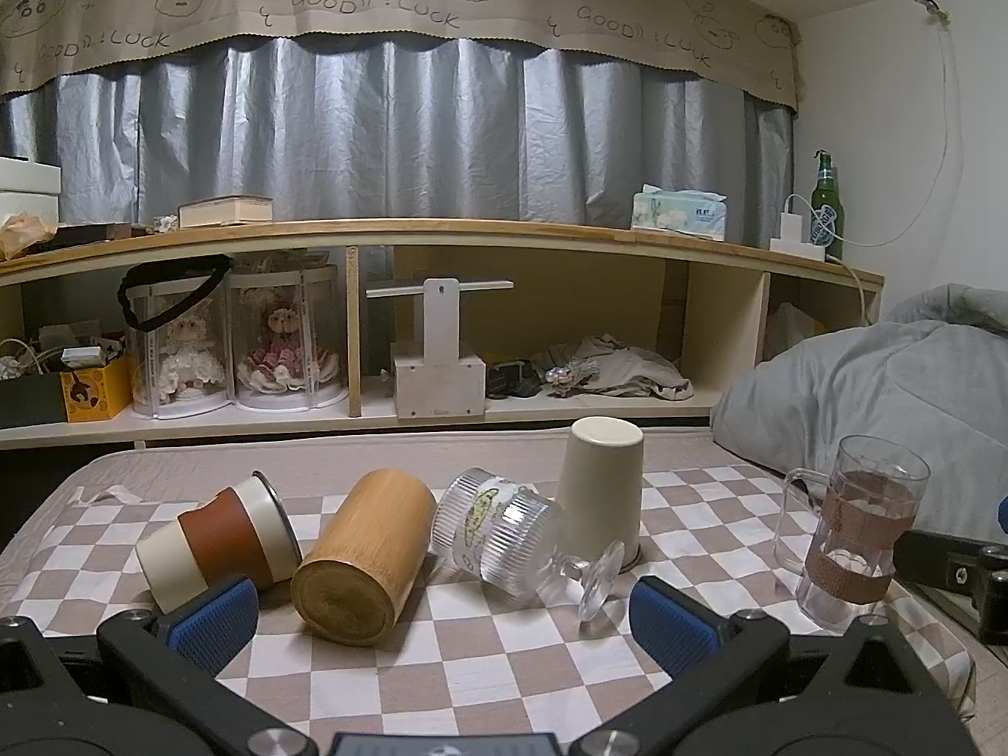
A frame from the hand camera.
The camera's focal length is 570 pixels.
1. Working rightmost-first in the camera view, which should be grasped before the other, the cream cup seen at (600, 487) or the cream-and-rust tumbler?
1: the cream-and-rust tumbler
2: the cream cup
2: the cream cup
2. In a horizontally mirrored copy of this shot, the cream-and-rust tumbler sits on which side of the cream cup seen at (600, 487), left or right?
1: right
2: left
1: right
